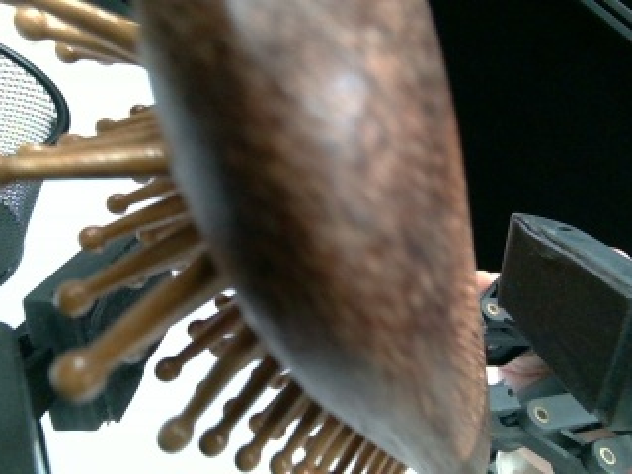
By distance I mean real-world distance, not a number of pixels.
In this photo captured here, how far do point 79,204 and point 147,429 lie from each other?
156 mm

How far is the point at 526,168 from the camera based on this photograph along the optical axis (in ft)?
4.127

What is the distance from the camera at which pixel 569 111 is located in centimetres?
114.5

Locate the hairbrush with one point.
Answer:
(336, 198)

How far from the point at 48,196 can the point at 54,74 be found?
0.143m

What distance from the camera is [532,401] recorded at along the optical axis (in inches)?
5.52

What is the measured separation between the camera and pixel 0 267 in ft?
0.689

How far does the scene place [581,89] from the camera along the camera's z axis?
111.2 cm

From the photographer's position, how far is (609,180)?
116.5cm

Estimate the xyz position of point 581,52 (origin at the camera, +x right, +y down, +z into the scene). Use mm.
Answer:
(667, -465, 1077)

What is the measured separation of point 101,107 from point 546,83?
1156 mm

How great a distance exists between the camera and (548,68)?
1.123 metres

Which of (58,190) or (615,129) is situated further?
(615,129)

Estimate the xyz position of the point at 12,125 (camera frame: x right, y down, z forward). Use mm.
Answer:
(-150, -55, 206)

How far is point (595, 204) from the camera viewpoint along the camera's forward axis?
1203 mm

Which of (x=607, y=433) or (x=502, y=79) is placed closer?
(x=607, y=433)

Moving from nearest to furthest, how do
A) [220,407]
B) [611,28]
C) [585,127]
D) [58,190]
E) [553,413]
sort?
[553,413], [220,407], [58,190], [611,28], [585,127]

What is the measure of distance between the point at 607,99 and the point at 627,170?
197 mm
